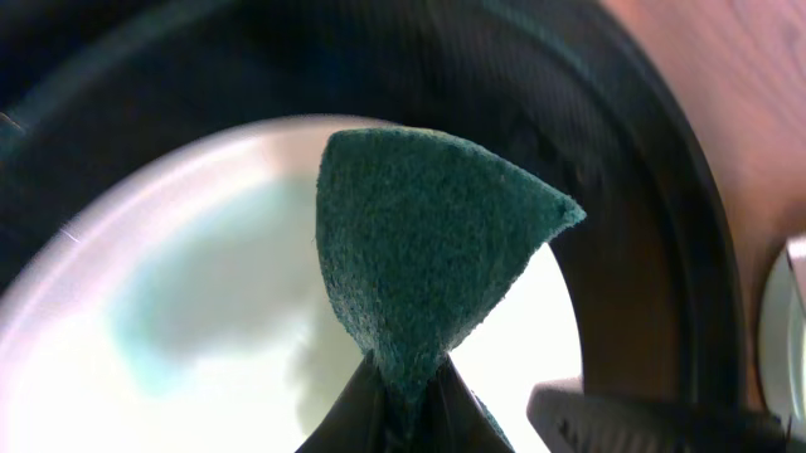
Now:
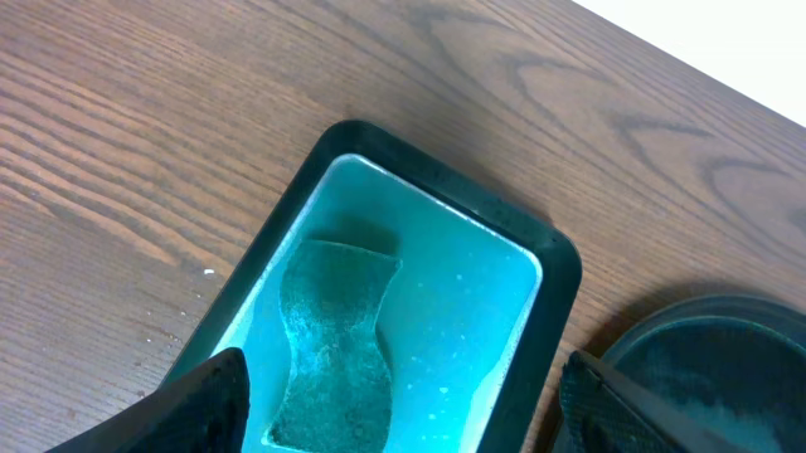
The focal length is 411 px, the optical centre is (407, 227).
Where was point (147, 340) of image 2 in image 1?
out of view
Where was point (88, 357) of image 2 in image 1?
out of view
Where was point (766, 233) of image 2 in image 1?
out of view
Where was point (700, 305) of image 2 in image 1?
out of view
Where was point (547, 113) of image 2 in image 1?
out of view
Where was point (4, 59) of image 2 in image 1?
out of view
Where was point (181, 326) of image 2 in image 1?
out of view
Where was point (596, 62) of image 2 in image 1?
out of view
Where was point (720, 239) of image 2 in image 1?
out of view
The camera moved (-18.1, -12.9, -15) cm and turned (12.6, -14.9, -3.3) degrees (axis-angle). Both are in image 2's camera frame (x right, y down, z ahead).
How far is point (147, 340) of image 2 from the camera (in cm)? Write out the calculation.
Match in image 1: out of view, so can't triangulate
Depth ≈ 23.6 cm
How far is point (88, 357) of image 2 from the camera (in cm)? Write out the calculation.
Match in image 1: out of view, so can't triangulate
Depth ≈ 22.7 cm
